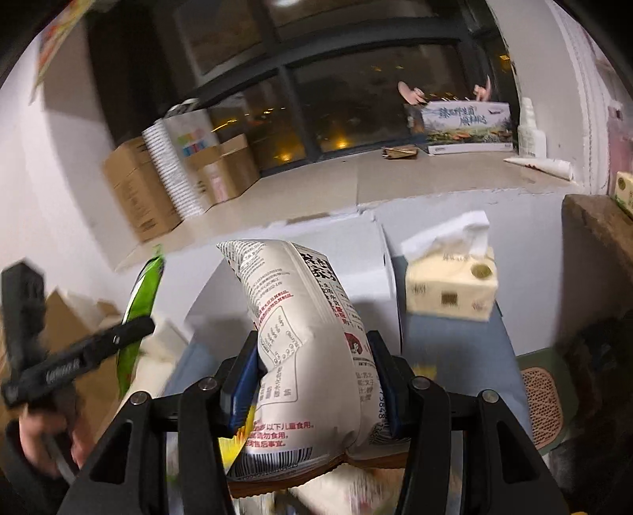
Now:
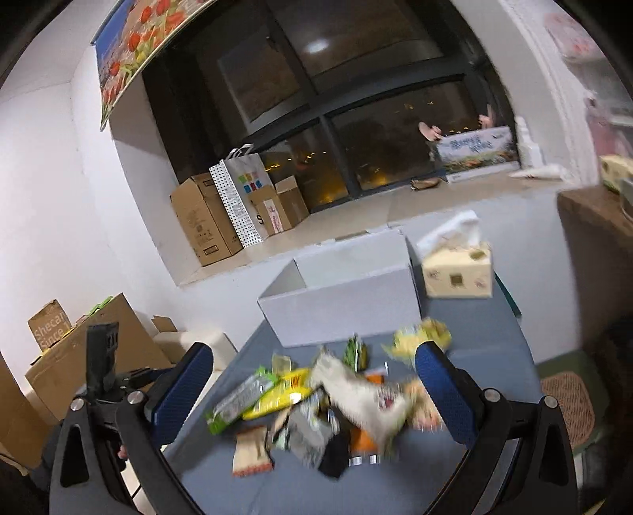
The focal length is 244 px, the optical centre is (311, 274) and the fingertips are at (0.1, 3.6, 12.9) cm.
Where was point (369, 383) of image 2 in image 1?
[337, 472]
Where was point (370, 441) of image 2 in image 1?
out of view
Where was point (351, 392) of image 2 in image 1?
[315, 485]
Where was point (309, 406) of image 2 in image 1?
[263, 500]
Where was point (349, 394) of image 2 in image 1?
[312, 488]
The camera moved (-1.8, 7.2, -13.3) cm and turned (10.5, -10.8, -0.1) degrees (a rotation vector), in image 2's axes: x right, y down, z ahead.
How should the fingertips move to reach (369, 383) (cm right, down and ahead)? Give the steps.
Same point in image 1: (337, 472)
Lens distortion: too large to triangulate
Depth by eye ≈ 25.2 cm
Right of the camera ≈ 6.6 cm
Down from the camera ≈ 12.4 cm
Offset = (right, down, depth) - fingertips = (6.6, 12.4, 25.2) - (0.1, 3.6, 12.9) = (6.5, 8.8, 12.3) cm
Is that point where the fingertips would close? no
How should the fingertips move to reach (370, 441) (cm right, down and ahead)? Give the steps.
Same point in image 1: out of view, so can't triangulate
Depth by eye ≈ 22.3 cm
Right of the camera ≈ 6.6 cm
Down from the camera ≈ 19.0 cm
Offset = (right, down, depth) - fingertips = (6.6, 19.0, 22.3) - (0.1, 3.6, 12.9) = (6.5, 15.4, 9.4) cm
Is that point where the fingertips would close? no
